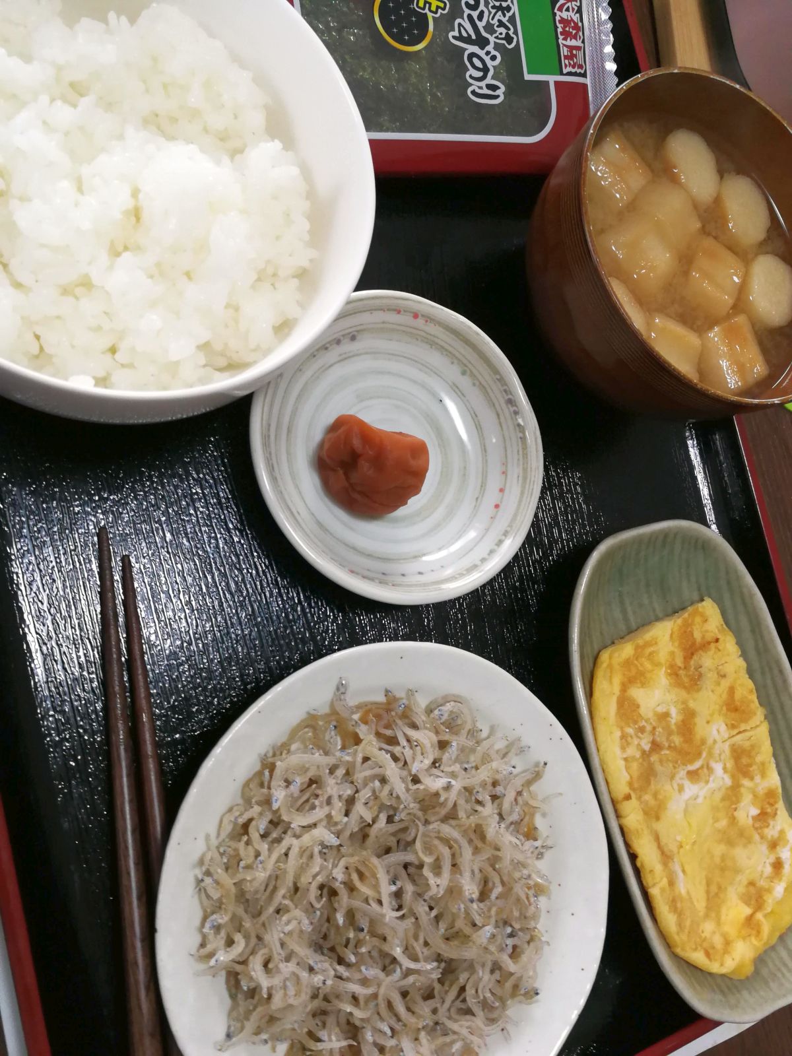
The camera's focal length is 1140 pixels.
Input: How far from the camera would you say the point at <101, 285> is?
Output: 312 mm.
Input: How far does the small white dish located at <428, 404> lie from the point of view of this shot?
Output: 400 mm.
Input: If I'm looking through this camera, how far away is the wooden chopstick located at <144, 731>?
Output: 329 mm.
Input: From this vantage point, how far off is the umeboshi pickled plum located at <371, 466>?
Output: 361 mm.
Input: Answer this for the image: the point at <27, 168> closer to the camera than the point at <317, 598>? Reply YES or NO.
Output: YES.
